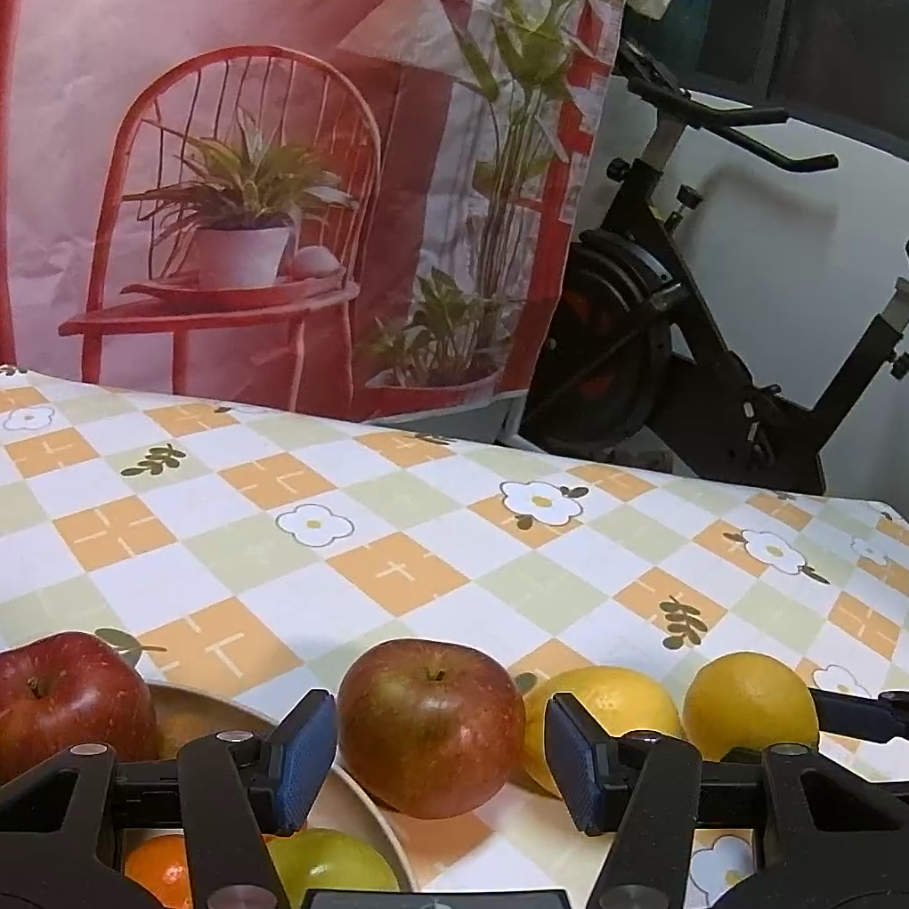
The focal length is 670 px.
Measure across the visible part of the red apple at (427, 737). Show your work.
Physical span ≈ 6.0 cm
Edges: (420, 817), (437, 642)
Apparent span = √((437 − 420)² + (817 − 642)²) = 176 px
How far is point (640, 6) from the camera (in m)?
1.197
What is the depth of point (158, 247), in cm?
69.6
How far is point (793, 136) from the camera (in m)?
1.100
